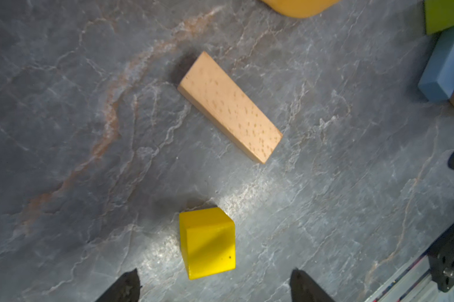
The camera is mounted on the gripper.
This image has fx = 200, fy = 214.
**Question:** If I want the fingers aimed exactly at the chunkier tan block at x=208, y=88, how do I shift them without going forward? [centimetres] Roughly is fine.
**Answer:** 0 centimeters to the left / 8 centimeters up.

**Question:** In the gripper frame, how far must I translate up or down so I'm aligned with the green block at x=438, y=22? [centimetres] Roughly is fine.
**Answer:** 12 centimeters up.

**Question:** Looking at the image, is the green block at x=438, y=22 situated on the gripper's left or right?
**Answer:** Right.

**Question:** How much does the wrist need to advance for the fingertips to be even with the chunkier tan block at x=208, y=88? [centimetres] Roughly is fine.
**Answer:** Around 7 centimeters.

